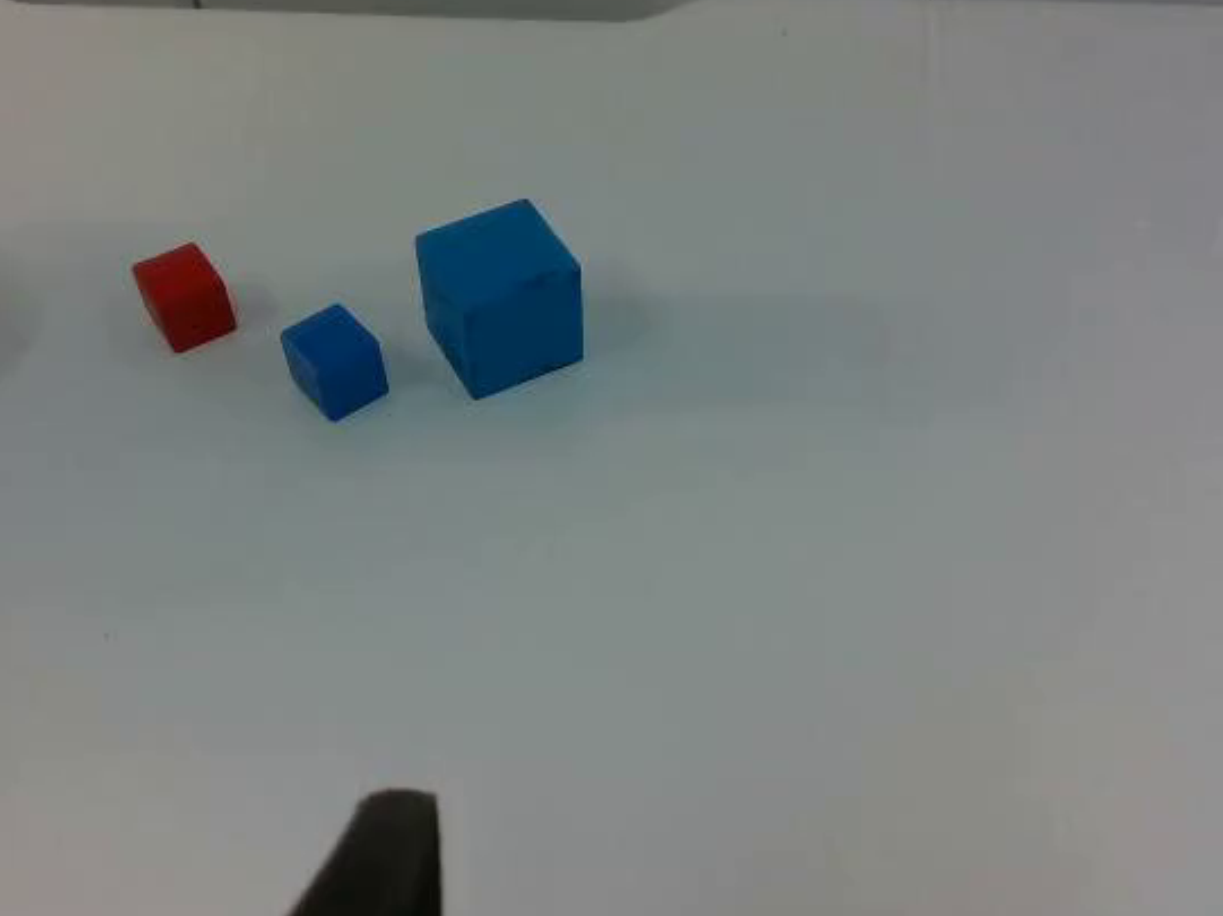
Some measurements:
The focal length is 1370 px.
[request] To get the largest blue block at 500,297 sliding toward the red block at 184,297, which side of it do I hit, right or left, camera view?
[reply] Right.
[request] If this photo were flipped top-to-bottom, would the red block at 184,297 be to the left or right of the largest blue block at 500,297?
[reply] Left.
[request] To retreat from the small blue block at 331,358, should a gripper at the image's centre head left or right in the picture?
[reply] Right.
